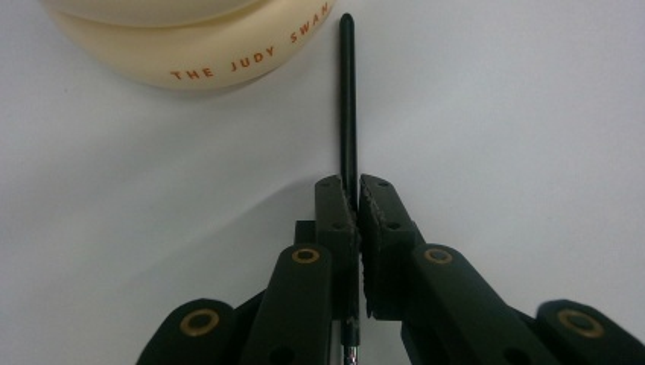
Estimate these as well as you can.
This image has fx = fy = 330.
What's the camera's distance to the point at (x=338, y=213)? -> 80mm
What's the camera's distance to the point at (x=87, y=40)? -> 94mm
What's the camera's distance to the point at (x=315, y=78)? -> 123mm
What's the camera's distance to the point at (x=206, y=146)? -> 116mm
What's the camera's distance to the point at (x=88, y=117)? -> 117mm
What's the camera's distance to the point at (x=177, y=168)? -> 114mm
